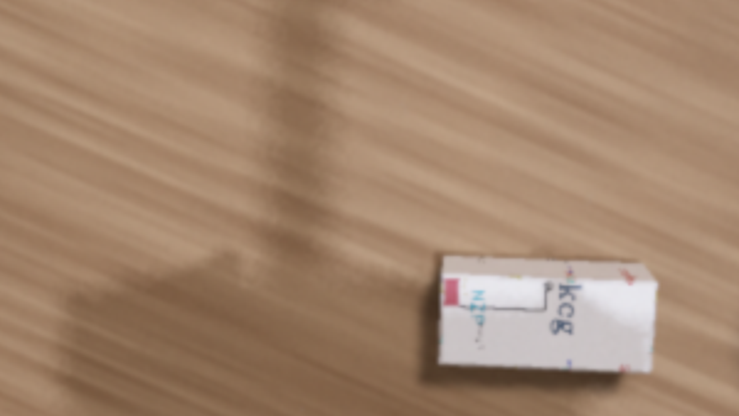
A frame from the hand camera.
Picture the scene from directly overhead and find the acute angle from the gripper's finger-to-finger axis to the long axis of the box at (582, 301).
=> around 2 degrees
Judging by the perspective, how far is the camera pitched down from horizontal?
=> around 79 degrees
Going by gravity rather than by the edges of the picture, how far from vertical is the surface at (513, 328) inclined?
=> around 90 degrees
